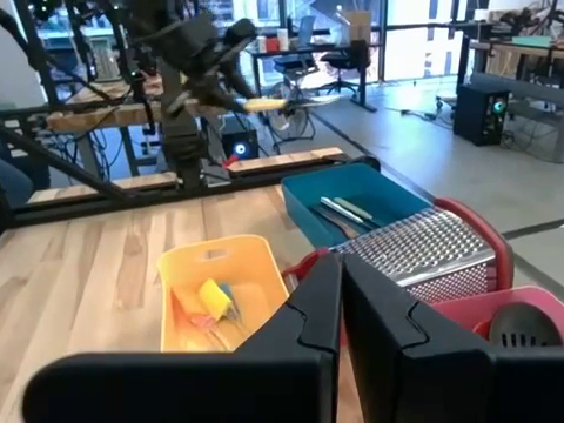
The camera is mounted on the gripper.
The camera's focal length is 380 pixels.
### From where the camera stands, is point (101, 85) or point (545, 323) closer? Answer in a sentence.
In the depth comparison of point (101, 85) and point (545, 323), the closer one is point (545, 323).

### From where the camera stands, is point (207, 51) or point (488, 79) closer? Answer in a sentence.
In the depth comparison of point (207, 51) and point (488, 79), the closer one is point (207, 51).

### From where the camera stands, is point (293, 321) or point (27, 257) closer? Answer in a sentence.
In the depth comparison of point (293, 321) and point (27, 257), the closer one is point (293, 321).

### Tell me the distance from the viewpoint to point (284, 255). (in m) No need to be exact. Answer in a sentence.
The z-distance from the camera to point (284, 255) is 0.62 m.

### How distant is point (207, 51) from point (284, 255)? (in m) No need to be exact. Answer in a sentence.
The estimated distance from point (207, 51) to point (284, 255) is 0.32 m.

